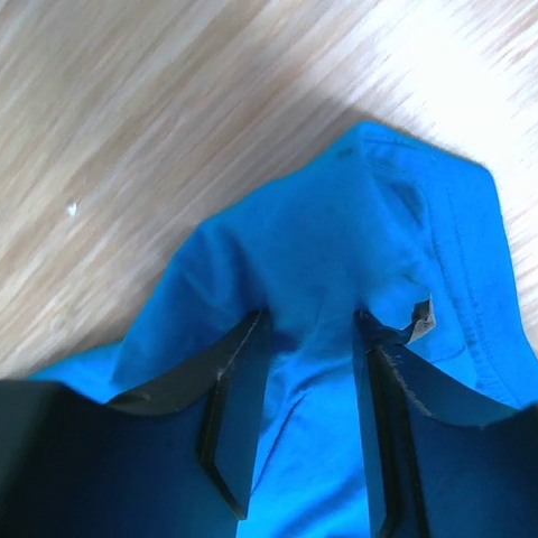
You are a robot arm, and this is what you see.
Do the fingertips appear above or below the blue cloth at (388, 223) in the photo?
below

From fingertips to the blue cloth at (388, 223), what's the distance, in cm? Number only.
4.4

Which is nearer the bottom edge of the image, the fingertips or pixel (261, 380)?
pixel (261, 380)

